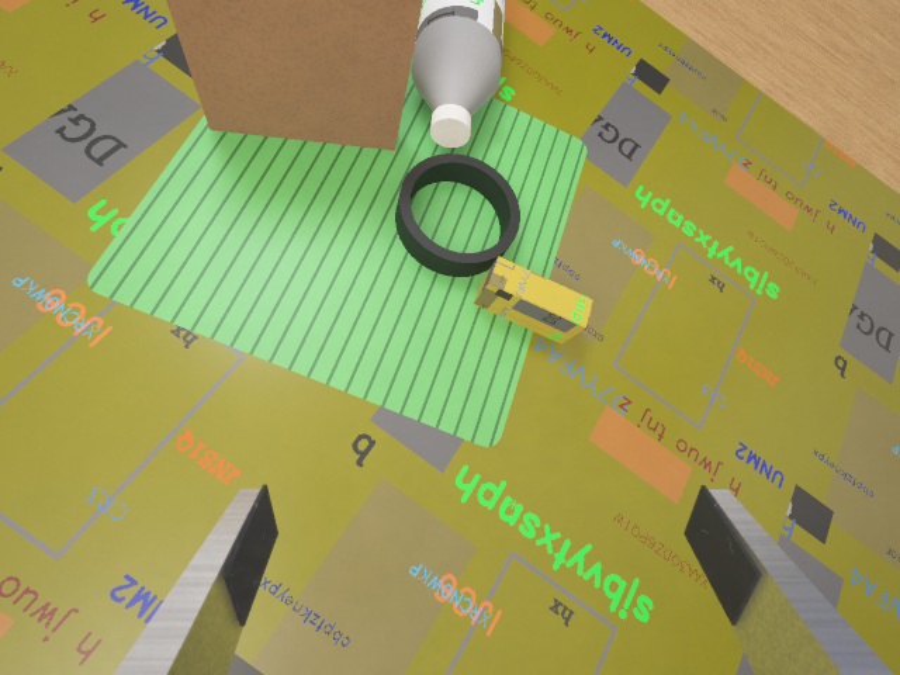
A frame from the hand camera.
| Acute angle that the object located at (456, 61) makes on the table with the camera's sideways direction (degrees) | 85 |
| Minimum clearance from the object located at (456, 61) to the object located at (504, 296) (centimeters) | 10 |
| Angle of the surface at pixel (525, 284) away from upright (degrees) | 90 |
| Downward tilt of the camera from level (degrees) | 68 |
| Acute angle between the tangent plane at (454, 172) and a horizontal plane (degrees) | 90 |
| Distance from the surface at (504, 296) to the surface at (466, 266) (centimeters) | 4 |
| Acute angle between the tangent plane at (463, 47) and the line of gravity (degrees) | 59 |
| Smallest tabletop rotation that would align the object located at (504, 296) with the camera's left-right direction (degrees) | 21 |
